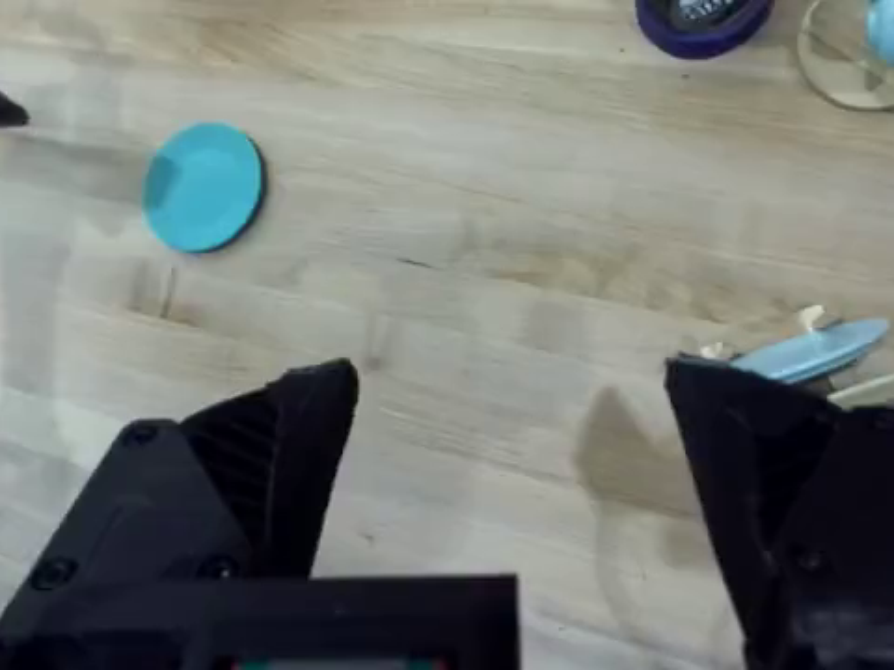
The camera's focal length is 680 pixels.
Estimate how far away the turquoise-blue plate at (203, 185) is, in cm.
59.8
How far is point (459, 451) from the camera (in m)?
0.51
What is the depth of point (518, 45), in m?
0.54
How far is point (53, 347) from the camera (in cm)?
60.6
